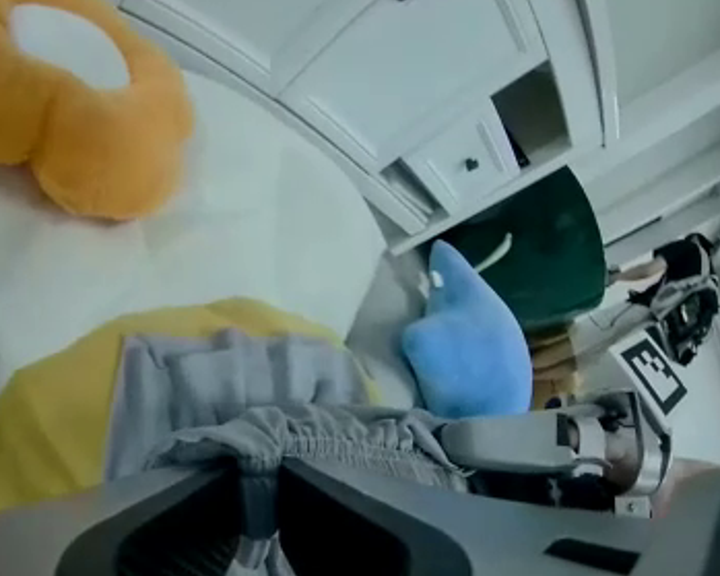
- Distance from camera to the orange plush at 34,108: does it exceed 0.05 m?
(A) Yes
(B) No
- A
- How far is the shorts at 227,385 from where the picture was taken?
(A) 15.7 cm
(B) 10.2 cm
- A
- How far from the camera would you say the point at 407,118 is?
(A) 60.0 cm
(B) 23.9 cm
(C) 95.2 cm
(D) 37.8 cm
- A
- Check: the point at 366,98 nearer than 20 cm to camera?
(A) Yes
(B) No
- B
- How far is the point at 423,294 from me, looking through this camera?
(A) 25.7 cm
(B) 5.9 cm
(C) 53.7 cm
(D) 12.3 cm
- C
